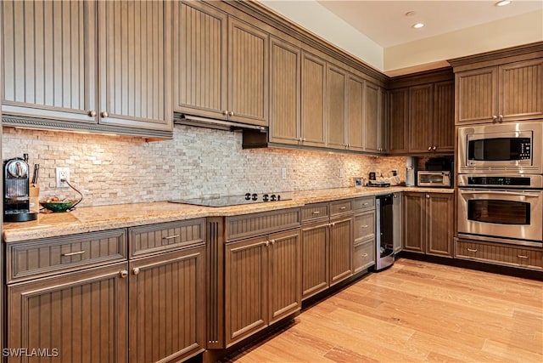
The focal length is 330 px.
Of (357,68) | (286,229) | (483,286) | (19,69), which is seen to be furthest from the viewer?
(357,68)

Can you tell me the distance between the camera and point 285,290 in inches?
98.5

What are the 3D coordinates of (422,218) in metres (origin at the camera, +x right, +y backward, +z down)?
(2.05, -4.50, 0.49)

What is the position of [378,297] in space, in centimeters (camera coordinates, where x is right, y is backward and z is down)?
(102, -318, 110)

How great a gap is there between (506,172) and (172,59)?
3.81m

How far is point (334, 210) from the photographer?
3.19 m

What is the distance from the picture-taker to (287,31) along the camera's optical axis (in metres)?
3.10

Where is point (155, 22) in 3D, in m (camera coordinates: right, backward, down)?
(-0.73, -2.09, -0.99)

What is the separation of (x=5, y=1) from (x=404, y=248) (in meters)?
4.75

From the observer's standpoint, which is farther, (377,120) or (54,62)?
(377,120)

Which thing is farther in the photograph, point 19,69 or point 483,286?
point 483,286

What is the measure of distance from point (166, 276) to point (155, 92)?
113cm

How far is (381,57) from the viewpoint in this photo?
464 centimetres

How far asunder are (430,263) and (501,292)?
44.0 inches

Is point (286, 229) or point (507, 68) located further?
point (507, 68)

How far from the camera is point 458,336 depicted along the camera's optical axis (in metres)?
2.44

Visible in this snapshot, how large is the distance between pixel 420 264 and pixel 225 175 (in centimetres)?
296

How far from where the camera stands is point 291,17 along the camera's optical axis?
3086mm

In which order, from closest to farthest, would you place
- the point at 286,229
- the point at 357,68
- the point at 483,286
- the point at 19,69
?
the point at 19,69
the point at 286,229
the point at 483,286
the point at 357,68

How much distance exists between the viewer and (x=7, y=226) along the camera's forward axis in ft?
4.56

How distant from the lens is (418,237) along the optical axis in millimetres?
4535

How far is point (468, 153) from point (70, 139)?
4.18 m

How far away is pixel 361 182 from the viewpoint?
4.85 m
